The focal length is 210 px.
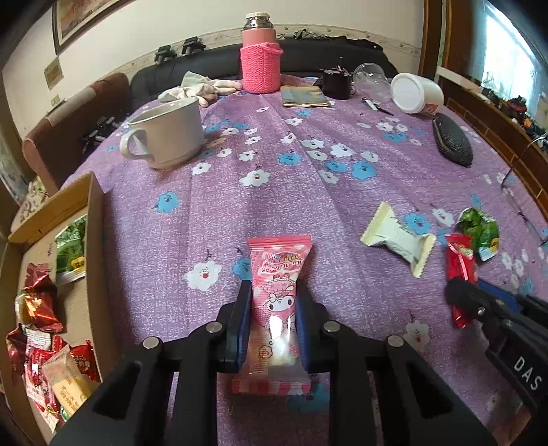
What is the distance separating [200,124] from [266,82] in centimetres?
23.0

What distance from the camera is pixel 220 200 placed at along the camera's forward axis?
0.176 meters

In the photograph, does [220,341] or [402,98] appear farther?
[402,98]

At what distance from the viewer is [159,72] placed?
93.4 cm

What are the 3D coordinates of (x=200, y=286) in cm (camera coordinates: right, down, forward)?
(-4.8, 3.7, 13.2)

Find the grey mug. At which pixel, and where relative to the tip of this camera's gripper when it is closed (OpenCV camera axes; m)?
(168, 137), offset (-0.106, -0.129, 0.050)

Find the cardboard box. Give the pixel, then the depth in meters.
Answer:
(94, 219), 0.147 meters

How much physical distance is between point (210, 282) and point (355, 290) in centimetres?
9.4

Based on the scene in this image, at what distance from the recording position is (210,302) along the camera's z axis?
0.125 metres

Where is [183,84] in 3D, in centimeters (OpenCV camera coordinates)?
(-21.9, -35.7, 38.9)

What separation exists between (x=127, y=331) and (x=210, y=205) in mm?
123

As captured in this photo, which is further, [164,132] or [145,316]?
[164,132]

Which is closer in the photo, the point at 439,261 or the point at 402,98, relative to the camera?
the point at 439,261

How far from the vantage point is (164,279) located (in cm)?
13.5

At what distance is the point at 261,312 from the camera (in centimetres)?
10.5

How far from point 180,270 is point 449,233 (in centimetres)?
22.7

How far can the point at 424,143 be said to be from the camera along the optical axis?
0.235m

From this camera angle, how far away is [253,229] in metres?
0.155

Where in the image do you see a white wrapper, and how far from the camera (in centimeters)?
(398,238), 12.5 centimeters

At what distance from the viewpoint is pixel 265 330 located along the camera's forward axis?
3.93 inches
